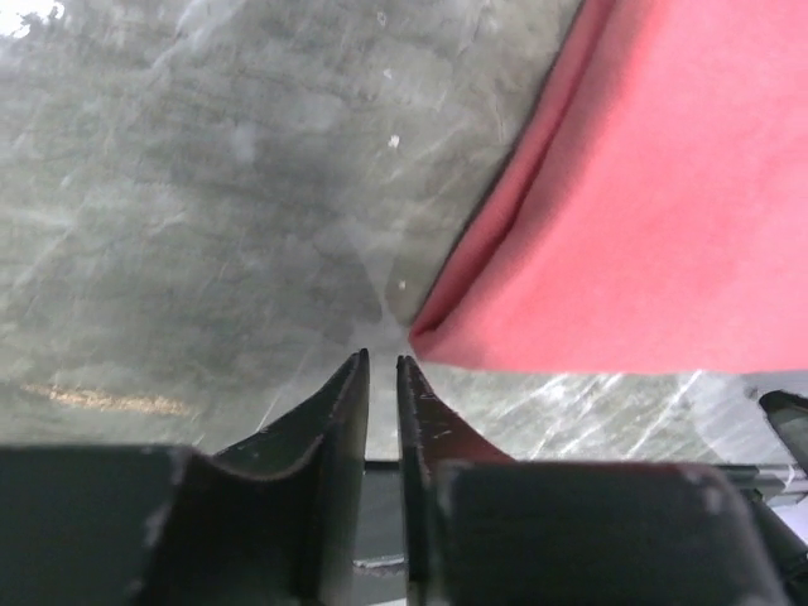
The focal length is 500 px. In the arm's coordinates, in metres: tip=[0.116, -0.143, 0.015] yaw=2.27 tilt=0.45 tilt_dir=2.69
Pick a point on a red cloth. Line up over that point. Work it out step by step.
Red cloth: pixel (635, 243)
Spot straight below the gripper: (370, 341)
Error right in the image ≈ 0.083 m
Error up in the image ≈ 0.026 m
Image right, in the arm's axes = (cos(yaw), sin(yaw)) = (cos(2.27), sin(2.27)) = (-0.644, 0.765)
Image up, in the arm's axes = (-sin(yaw), cos(yaw)) = (-0.765, -0.644)
Move = error right * image right + error up * image up = 0.083 * (-0.644, 0.765) + 0.026 * (-0.765, -0.644) = (-0.073, 0.047) m
New position = tip + move = (0.116, -0.143) + (-0.073, 0.047) = (0.043, -0.096) m
Distance to move = sqrt((-0.073)^2 + 0.047^2) = 0.087 m
Lined up already (within 0.02 m)? 0.087 >= 0.02, so no
